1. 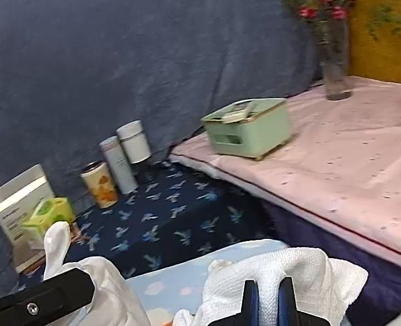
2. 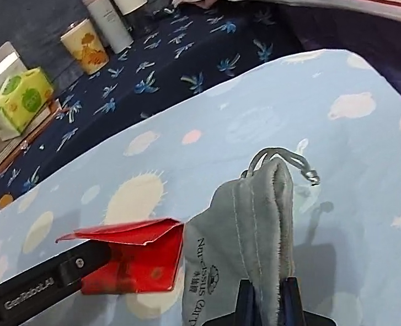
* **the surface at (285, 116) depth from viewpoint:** 27.1 centimeters
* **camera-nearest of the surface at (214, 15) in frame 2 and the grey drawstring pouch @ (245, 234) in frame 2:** the grey drawstring pouch @ (245, 234) in frame 2
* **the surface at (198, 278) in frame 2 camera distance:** 15.0 centimeters
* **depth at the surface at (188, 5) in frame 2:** 88.0 centimeters
